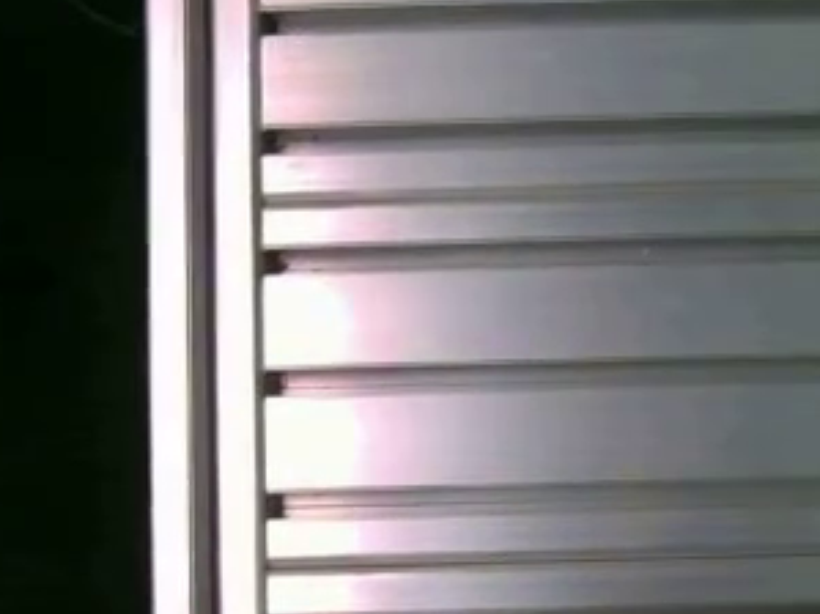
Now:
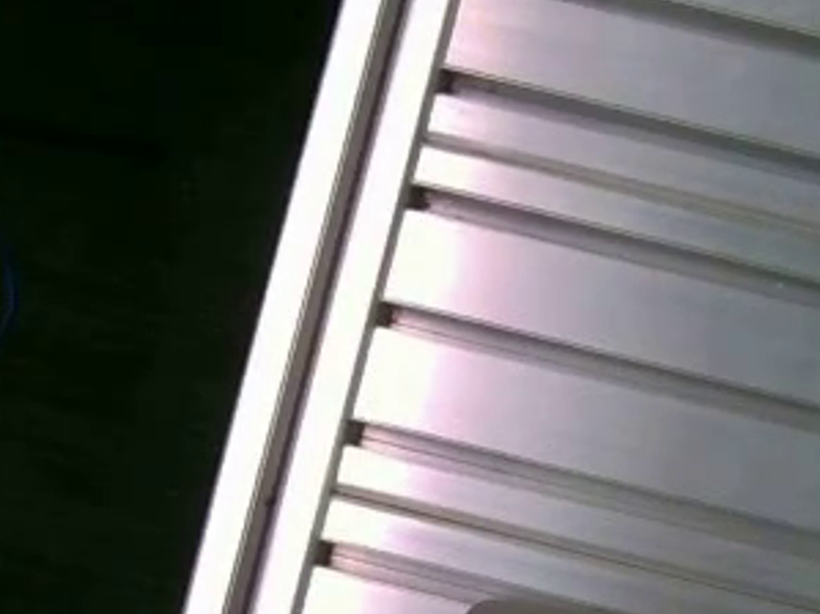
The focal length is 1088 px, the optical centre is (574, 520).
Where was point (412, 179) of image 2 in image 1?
[262, 245]
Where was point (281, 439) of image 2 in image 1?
[204, 530]
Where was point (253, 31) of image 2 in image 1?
[106, 133]
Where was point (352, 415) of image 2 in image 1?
[266, 489]
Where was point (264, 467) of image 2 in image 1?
[195, 561]
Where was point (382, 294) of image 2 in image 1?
[263, 364]
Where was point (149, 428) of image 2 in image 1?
[110, 546]
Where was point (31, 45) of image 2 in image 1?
out of view
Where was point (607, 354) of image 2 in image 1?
[497, 364]
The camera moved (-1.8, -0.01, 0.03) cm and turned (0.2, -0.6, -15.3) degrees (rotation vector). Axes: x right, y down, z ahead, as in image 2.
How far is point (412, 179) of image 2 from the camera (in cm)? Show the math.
Same point in image 1: (262, 245)
Lens distortion: small
Corrected for the turn = (262, 245) rotated by (-0.2, 0.6, 15.3) degrees = (357, 179)
Shift in x = 357 - 412 = -55 px
Pixels from centre = 357 - 574 = -217 px
Depth = (focal length · move right - pixels from centre · move ahead) / shift = (1088 · (-1.8) - (-217) · 0.03) / (-55) = (-1958.4 - (-6.51)) / (-55) = -1951.89 / (-55) = 35.5 cm
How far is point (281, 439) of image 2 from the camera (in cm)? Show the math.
Same point in image 1: (204, 530)
Lens distortion: small
Corrected for the turn = (204, 530) rotated by (-0.2, 0.6, 15.3) degrees = (226, 438)
Shift in x = 226 - 281 = -55 px
Pixels from centre = 226 - 574 = -348 px
Depth = (focal length · move right - pixels from centre · move ahead) / shift = (1088 · (-1.8) - (-348) · 0.03) / (-55) = (-1958.4 - (-10.44)) / (-55) = -1947.96 / (-55) = 35.4 cm
